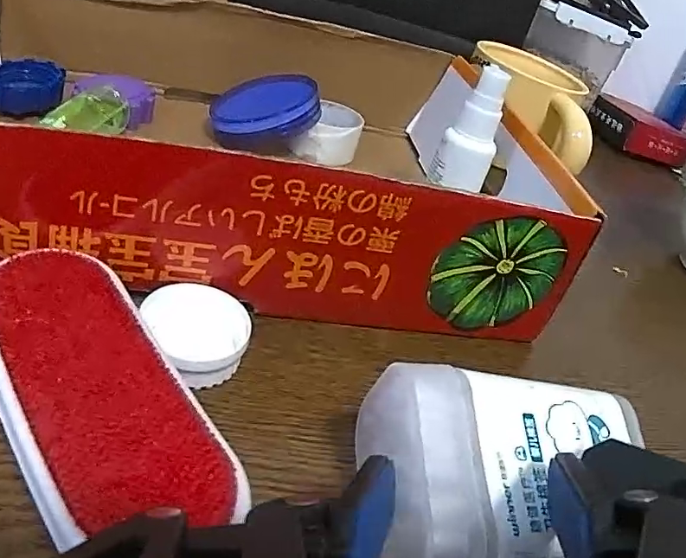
The segment joining the red cardboard box at 201,220 and the blue lid at 265,109 has a length of 15.5 centimetres.
Pixel 8,297 and the white spray bottle at 473,135 are 22.2 centimetres apart.
Of the white cap at 195,332 and the translucent white bottle at 496,479, the one sitting further away is the white cap.
Seen from the camera, the red cardboard box at 201,220 lies at a depth of 22.4 centimetres.
